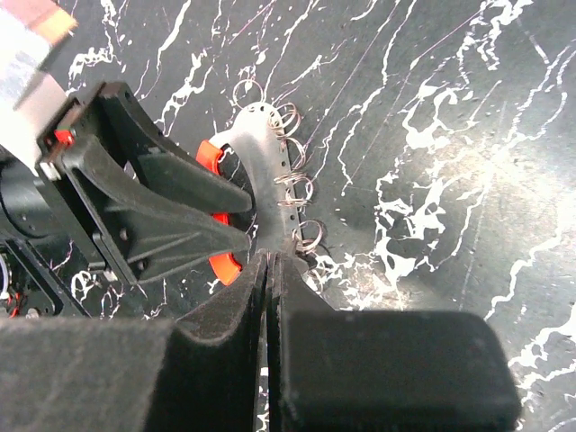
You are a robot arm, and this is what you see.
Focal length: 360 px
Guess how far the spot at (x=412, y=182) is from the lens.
0.226 m
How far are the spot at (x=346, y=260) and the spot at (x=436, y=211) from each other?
0.067 m
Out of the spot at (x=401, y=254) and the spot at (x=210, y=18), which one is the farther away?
the spot at (x=210, y=18)
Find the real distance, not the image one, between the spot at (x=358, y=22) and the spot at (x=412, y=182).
0.114 m
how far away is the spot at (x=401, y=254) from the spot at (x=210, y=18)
0.237 m
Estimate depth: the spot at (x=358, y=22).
0.235 m
